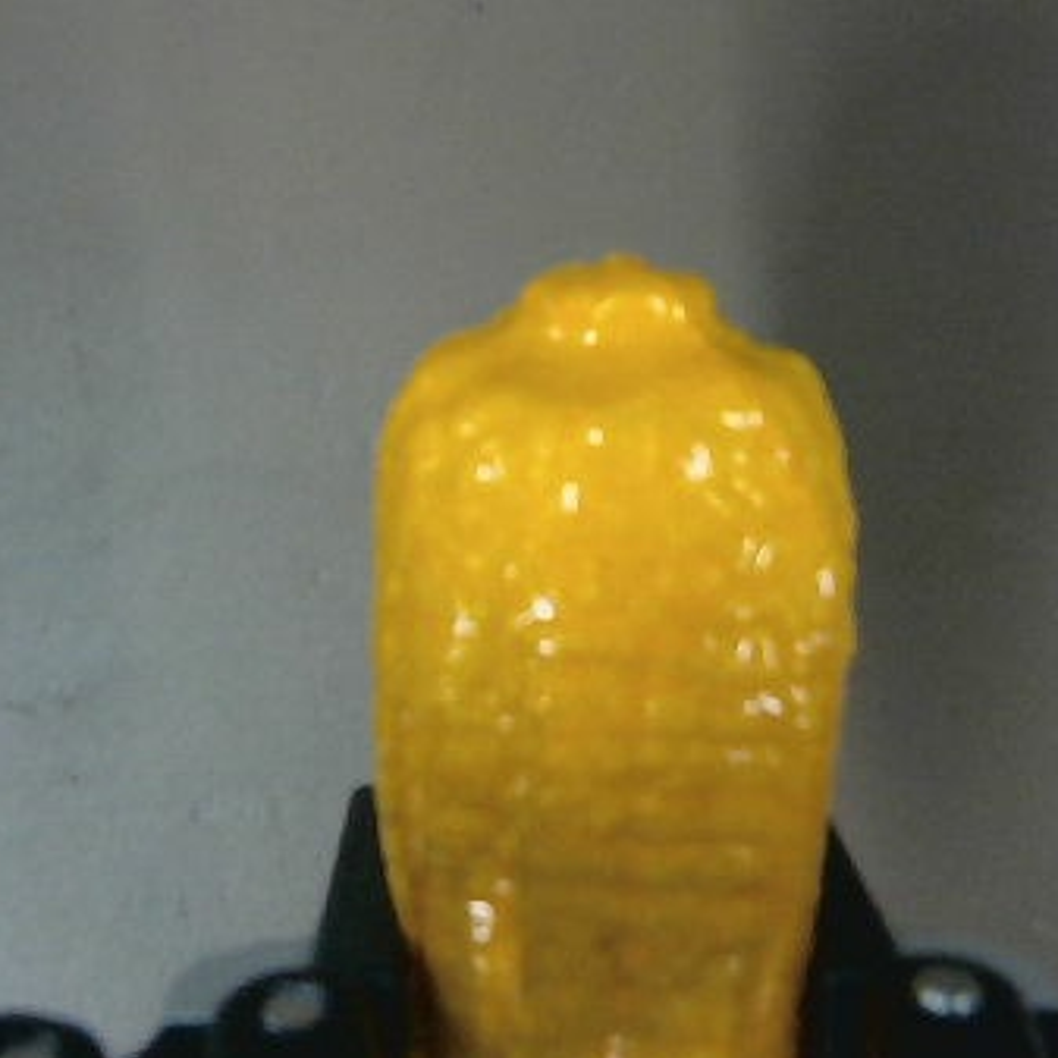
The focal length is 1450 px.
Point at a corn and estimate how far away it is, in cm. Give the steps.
Position in the image: (613, 519)
Edges: (378, 679), (842, 679)
Size in the image = 842 − 378 = 464 px
Real size ≈ 4.1 cm
Distance from the camera = focal length × real size / size in the image = 1450 × 4.1 / 464 = 12.8 cm
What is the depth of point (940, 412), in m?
0.238
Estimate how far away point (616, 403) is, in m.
0.125
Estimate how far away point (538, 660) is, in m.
0.122
